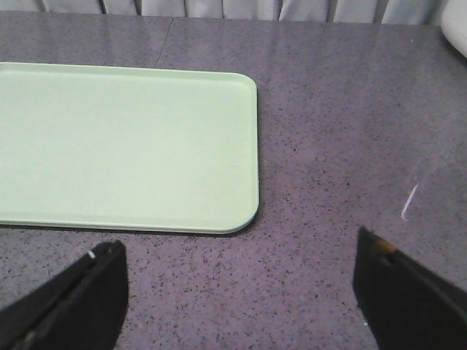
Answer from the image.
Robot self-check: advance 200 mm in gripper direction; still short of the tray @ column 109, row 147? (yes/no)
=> Yes.
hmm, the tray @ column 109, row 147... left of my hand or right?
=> The side of the gripper that the tray @ column 109, row 147 is on is the left.
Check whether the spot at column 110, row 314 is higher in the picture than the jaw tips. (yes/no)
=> No.
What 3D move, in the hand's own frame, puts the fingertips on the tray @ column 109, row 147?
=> The fingertips will meet the tray @ column 109, row 147 after a gripper-frame move of 137 mm to the left, 47 mm down and 275 mm forward.
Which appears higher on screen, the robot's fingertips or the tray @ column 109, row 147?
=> In the frame, the tray @ column 109, row 147 appears higher than the robot's fingertips.
